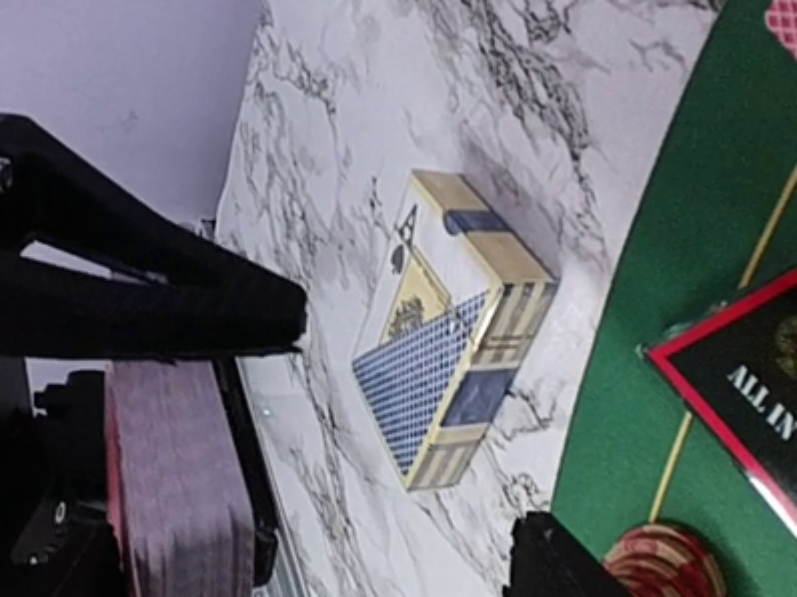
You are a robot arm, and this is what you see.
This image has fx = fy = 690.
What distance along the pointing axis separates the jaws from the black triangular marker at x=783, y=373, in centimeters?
~1.8 cm

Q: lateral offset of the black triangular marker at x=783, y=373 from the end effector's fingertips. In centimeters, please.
right by 8.6 cm

